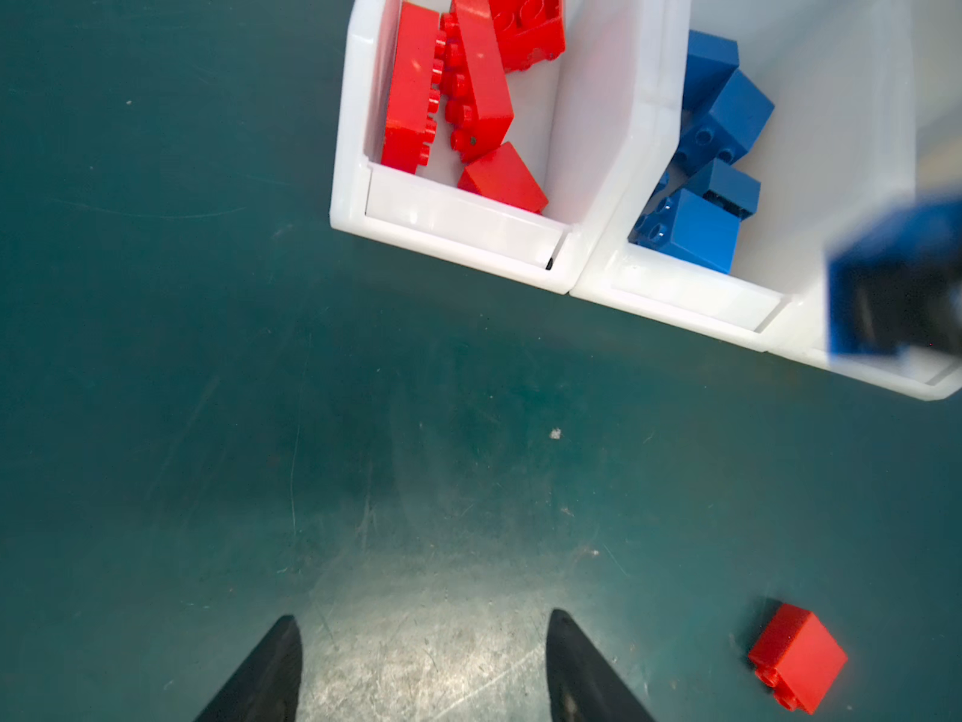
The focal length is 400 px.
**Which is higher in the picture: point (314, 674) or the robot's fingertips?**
the robot's fingertips

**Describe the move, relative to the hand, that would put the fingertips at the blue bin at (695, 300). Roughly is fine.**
right: 14 centimeters / up: 3 centimeters / forward: 13 centimeters

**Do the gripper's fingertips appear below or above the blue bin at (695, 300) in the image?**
below

